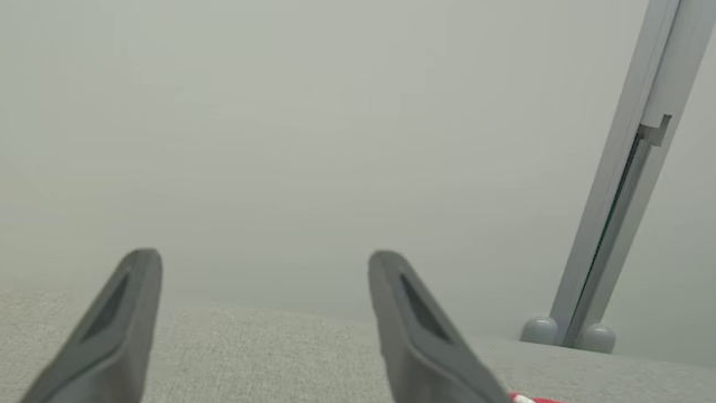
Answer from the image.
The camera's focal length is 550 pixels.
Operator: between point (109, 393) and point (624, 241) which is further from camera
Robot: point (624, 241)
Operator: How far from point (1, 242) is point (272, 41)?
Robot: 18.9in
Operator: what's the real distance point (109, 393) to point (196, 288)
Robot: 27.3in
Operator: how far is point (429, 212) from point (449, 46) in real life
Robot: 7.6in
